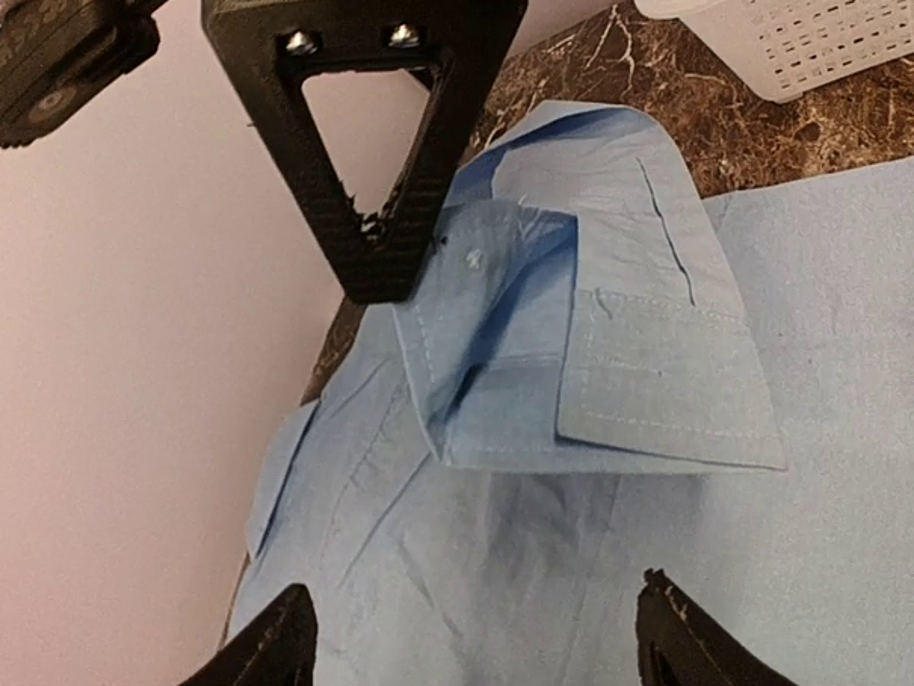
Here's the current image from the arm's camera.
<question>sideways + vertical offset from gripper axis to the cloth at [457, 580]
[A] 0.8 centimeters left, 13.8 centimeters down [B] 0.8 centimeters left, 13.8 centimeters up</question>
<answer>A</answer>
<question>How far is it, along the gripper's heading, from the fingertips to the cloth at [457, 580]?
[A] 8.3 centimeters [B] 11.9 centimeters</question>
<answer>B</answer>
